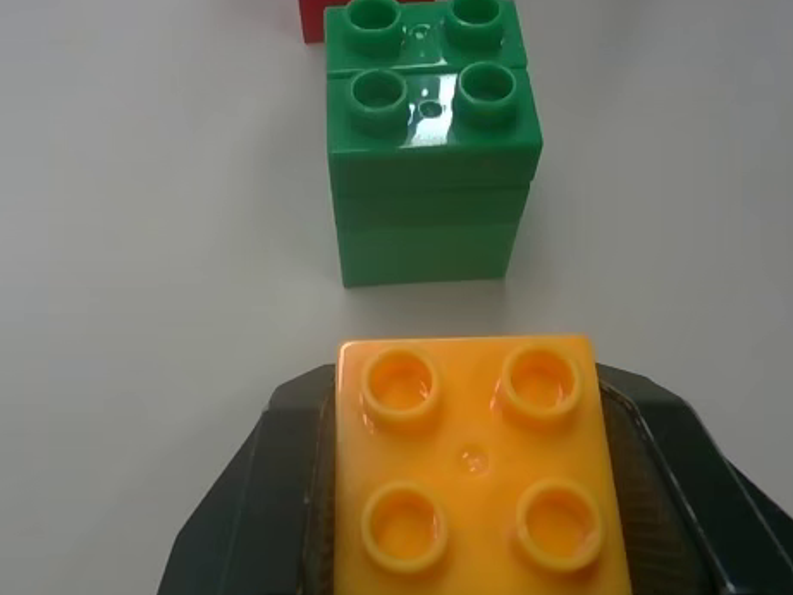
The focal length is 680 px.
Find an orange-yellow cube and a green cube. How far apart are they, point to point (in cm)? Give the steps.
Orange-yellow cube: at (479, 473), depth ~ 7.9 cm
Green cube: at (432, 140), depth ~ 9.6 cm
Offset in the image plane ~ 4.4 cm
Depth offset = 9.6 - 7.9 = 1.7 cm
Straight-line distance = sqrt(offset in the image plane**2 + depth offset**2) = sqrt(4.4**2 + 1.7**2) = 4.7 cm
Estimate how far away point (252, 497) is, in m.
0.067
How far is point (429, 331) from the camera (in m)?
0.121
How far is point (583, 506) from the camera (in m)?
0.073
